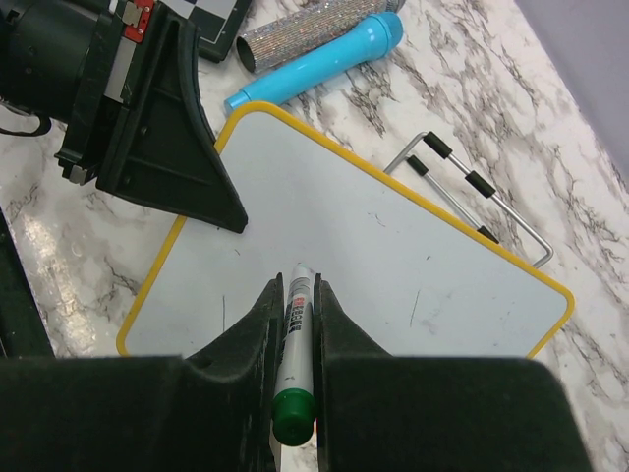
[request] Relative to the camera, is the spot at (x=305, y=132) nearer than the spot at (x=277, y=434)? True or false?
[reply] false
[request] Report the depth difference of the spot at (x=332, y=288) with respect to the spot at (x=369, y=343).
[reply] 18.9 cm
[request] the spot at (x=287, y=356) further than 5.8 cm from cam
True or false?
[reply] true
